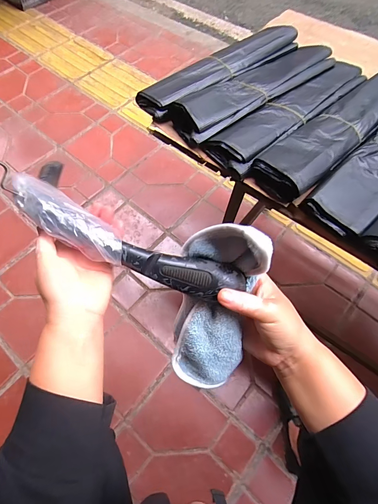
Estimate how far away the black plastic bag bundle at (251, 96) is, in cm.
52.3
